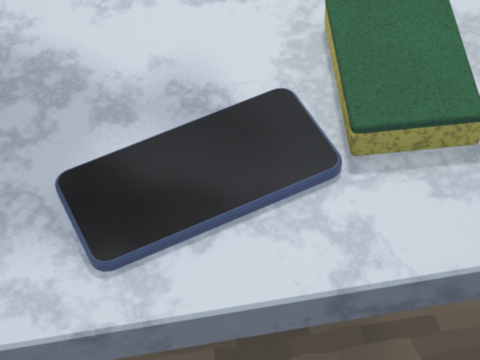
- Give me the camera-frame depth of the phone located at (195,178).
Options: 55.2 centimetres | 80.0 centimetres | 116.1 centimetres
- 55.2 centimetres
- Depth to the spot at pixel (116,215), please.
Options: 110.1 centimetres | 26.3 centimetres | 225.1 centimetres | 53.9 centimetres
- 53.9 centimetres
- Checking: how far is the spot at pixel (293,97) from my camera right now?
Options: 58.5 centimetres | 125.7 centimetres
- 58.5 centimetres
